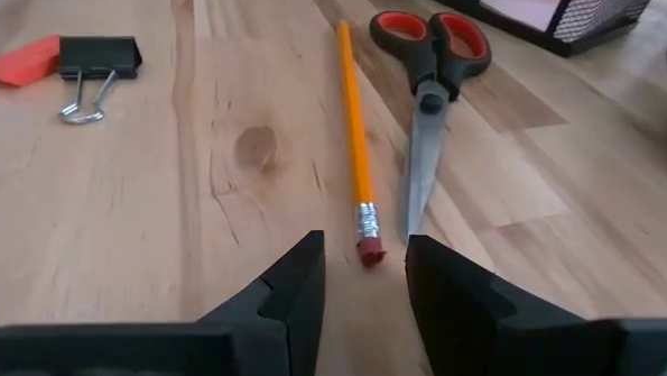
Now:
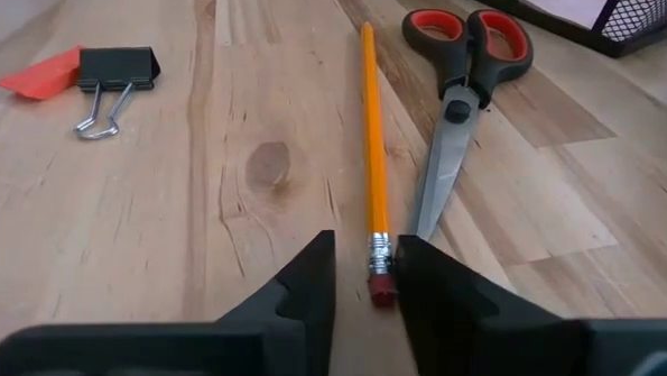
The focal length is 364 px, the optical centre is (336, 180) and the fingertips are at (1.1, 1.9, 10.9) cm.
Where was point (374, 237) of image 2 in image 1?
[360, 207]
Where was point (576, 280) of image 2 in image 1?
[536, 241]
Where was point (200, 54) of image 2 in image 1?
[180, 47]
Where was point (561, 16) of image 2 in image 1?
[518, 19]
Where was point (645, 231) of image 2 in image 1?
[594, 201]
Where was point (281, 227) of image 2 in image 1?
[271, 201]
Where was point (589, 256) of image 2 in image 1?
[547, 222]
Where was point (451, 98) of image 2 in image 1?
[424, 92]
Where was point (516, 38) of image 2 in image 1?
[475, 39]
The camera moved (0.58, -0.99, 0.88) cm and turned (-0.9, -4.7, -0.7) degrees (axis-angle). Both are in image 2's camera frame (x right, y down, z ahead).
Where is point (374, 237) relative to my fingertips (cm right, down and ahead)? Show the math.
Match in image 1: (360, 207)
Lens distortion: small
Corrected for the turn = (360, 207) rotated by (0.9, 4.7, 0.7) degrees = (390, 202)
Parallax in y = 202 - 237 = -35 px
Pixels from centre = 202 - 180 = 22 px
Depth = (focal length × move down - pixels from centre × move ahead) / parallax = (364 × (-0.99) - 22 × 0.88) / (-35) = (-360.36 - 19.36) / (-35) = -379.72 / (-35) = 10.8 cm
Right of the camera = (x - centre x) × depth / focal length = (374 - 336) × 10.8 / 364 = 1.1 cm
Down from the camera = (y - centre y) × depth / focal length = (237 - 180) × 10.8 / 364 = 1.7 cm
From the fingertips = (right, down, depth) - fingertips = (1.1, 1.7, 10.8) - (1.1, 1.9, 10.9) = (0.0, -0.2, -0.1) cm
Between the fingers? yes
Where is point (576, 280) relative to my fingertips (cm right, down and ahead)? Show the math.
Match in image 1: (536, 241)
Lens distortion: small
Corrected for the turn = (536, 241) rotated by (0.9, 4.7, 0.7) degrees = (575, 241)
Parallax in y = 241 - 280 = -39 px
Pixels from centre = 241 - 180 = 61 px
Depth = (focal length × move down - pixels from centre × move ahead) / parallax = (364 × (-0.99) - 61 × 0.88) / (-39) = (-360.36 - 53.68) / (-39) = -414.04 / (-39) = 10.6 cm
Right of the camera = (x - centre x) × depth / focal length = (576 - 336) × 10.6 / 364 = 7.0 cm
Down from the camera = (y - centre y) × depth / focal length = (280 - 180) × 10.6 / 364 = 2.9 cm
From the fingertips = (right, down, depth) - fingertips = (7.0, 2.9, 10.6) - (1.1, 1.9, 10.9) = (5.9, 1.0, -0.3) cm
Between the fingers? no
